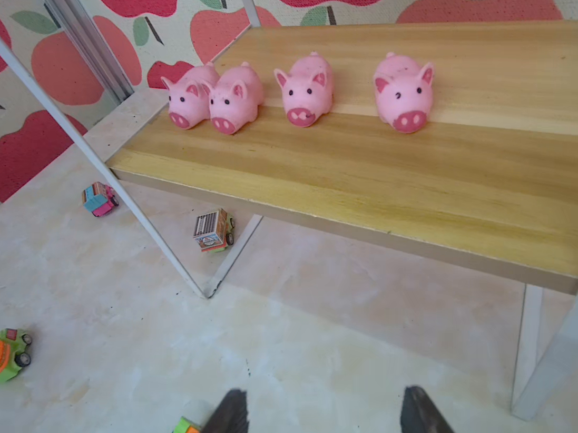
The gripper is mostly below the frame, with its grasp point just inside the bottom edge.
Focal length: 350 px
- Looking at this photo, what's the depth of the pink pig @ column 404, row 95?
- about 18.7 centimeters
- Give me the in-plane correction for aiming the gripper at the pink pig @ column 404, row 95.
- right by 4.5 centimeters, up by 5.2 centimeters
